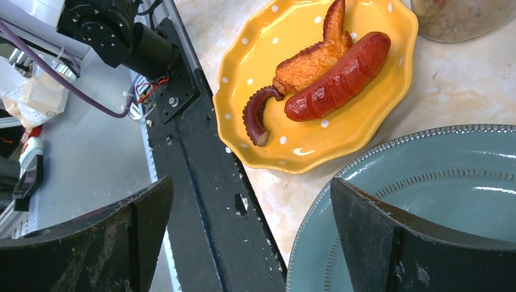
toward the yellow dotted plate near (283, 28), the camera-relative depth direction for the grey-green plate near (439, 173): farther
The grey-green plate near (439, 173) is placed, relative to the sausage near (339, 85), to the right in this shot.
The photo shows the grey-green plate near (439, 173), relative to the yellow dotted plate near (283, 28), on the right.
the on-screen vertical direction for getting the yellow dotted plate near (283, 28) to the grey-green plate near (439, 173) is down
